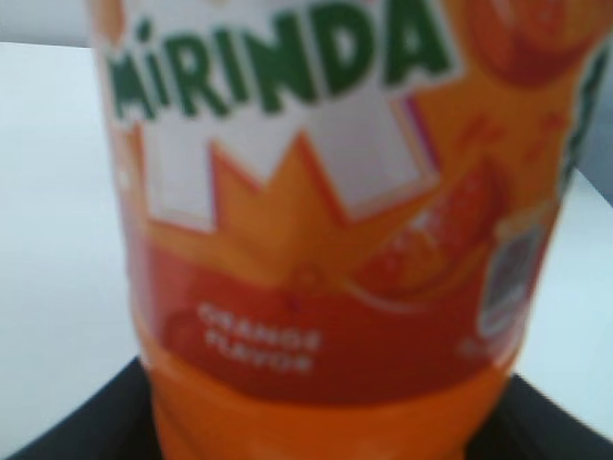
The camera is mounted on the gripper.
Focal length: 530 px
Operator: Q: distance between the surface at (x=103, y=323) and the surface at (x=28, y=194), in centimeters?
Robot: 14 centimeters.
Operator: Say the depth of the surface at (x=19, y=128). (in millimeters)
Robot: 422 millimeters.
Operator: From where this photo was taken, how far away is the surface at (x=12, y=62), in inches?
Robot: 22 inches.
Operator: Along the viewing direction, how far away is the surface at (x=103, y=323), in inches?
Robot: 10 inches.
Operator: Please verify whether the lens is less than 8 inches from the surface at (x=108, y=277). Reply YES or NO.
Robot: NO.
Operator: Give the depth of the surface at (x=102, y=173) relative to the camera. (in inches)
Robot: 15 inches.
